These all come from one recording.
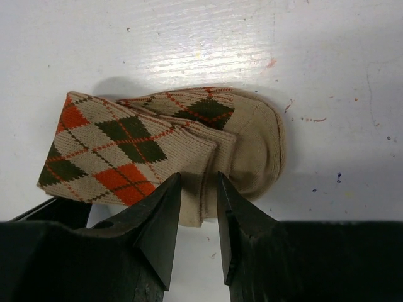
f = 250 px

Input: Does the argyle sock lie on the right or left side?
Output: left
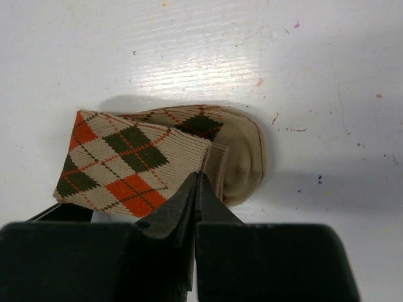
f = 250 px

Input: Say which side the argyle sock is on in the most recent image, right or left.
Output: left
